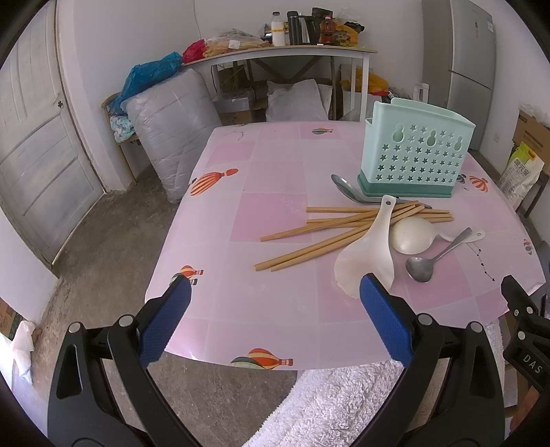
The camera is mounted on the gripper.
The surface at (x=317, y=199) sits 0.31 meters from the camera.
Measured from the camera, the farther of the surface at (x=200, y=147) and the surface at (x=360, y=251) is the surface at (x=200, y=147).
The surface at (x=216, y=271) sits 0.23 meters from the camera.
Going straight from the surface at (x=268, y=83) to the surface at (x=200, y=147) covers 0.92 meters.
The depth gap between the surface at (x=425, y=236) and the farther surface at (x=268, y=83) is 1.25 meters.
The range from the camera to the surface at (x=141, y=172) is 1.43 meters.
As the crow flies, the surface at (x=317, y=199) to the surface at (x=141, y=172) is 1.65 meters.
